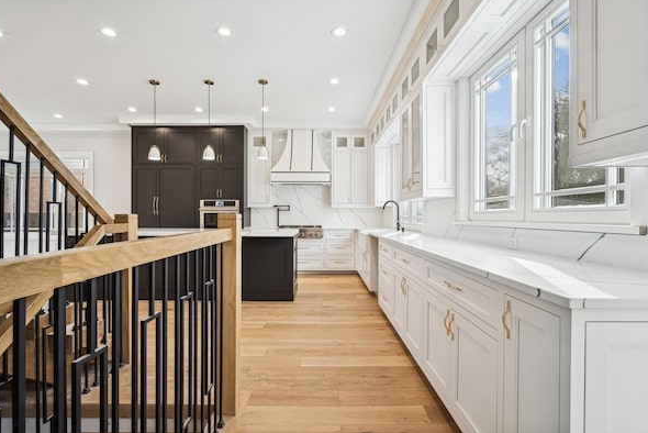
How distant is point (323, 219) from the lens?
22.6 ft

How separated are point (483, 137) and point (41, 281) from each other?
2.97 metres

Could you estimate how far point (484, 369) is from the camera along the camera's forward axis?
141cm

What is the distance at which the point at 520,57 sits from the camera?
2244 mm

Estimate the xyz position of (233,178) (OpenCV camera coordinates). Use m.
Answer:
(-1.60, -0.67, 6.15)

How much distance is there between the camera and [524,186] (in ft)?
7.21

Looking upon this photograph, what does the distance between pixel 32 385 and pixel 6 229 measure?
5421mm

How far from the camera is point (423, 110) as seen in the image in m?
3.10

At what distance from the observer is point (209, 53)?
375 cm

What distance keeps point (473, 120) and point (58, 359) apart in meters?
3.08

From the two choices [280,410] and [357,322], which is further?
[357,322]

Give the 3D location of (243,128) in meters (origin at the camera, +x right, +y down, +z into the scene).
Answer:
(-1.44, -1.57, 6.21)

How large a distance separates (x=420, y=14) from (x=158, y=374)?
3148mm

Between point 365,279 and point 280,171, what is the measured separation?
246 centimetres

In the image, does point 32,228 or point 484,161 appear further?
point 32,228

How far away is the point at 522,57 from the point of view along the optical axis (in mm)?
2224

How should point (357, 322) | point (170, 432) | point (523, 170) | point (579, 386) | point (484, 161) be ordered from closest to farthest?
1. point (579, 386)
2. point (170, 432)
3. point (523, 170)
4. point (484, 161)
5. point (357, 322)

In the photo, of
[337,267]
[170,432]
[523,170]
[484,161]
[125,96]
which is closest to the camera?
[170,432]

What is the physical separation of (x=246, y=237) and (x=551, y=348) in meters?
3.74

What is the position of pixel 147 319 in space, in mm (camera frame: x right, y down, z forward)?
(-501, 292, 983)

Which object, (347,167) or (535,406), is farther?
(347,167)

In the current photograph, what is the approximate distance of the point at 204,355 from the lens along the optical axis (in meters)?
1.51

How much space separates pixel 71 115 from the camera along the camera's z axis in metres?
6.07
